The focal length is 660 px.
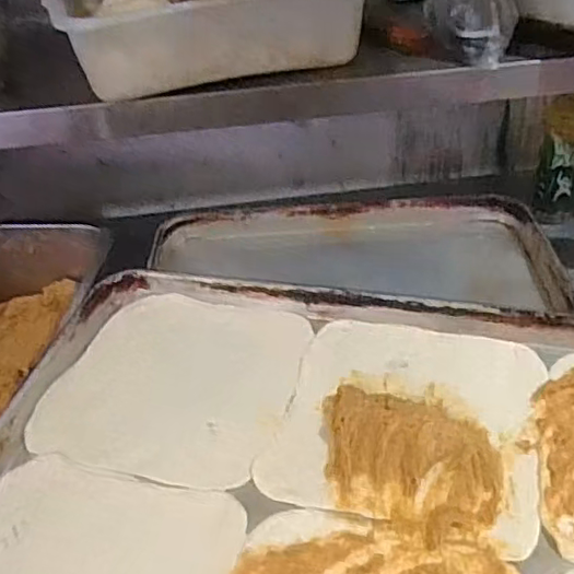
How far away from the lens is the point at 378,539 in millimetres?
418

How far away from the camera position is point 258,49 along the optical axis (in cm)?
72.5

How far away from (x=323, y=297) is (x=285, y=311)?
36mm

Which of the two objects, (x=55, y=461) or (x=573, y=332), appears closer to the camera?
(x=55, y=461)

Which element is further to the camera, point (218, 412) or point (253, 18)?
point (253, 18)

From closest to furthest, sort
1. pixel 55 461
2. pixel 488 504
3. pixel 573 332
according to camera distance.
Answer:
pixel 488 504 < pixel 55 461 < pixel 573 332

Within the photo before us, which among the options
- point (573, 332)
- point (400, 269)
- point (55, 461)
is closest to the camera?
point (55, 461)

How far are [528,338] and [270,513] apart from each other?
0.839 ft

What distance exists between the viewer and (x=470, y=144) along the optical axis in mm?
1143

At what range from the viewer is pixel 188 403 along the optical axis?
0.524 m

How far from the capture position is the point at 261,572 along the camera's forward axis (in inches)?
16.05

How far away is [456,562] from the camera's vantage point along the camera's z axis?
40.4 cm

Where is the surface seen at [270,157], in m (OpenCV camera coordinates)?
(-0.028, -0.224, 1.155)

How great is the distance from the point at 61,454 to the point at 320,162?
0.790m

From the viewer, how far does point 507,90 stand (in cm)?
107.5

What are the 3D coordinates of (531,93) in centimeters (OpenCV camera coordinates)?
(39.8, -31.4, 107.3)

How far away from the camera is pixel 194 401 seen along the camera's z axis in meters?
0.524

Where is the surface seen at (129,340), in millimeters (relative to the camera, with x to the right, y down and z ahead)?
(-137, 47, 580)

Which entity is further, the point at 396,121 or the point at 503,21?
the point at 396,121

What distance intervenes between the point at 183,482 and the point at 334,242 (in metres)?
0.350

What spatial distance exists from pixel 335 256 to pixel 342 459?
0.310 m

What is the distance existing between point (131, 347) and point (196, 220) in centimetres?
21.2

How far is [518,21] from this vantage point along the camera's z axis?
2.419 ft
